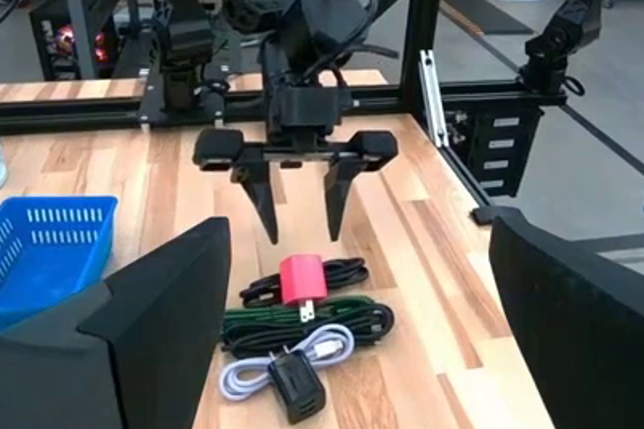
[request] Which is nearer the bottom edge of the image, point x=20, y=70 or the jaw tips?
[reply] The jaw tips.
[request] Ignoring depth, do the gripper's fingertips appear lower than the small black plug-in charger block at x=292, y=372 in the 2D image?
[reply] No.
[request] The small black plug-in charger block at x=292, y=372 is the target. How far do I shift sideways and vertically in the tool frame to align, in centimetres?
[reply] Left: 3.1 cm; down: 23.7 cm.
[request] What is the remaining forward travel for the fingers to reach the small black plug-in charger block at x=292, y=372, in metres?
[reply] 0.216 m.
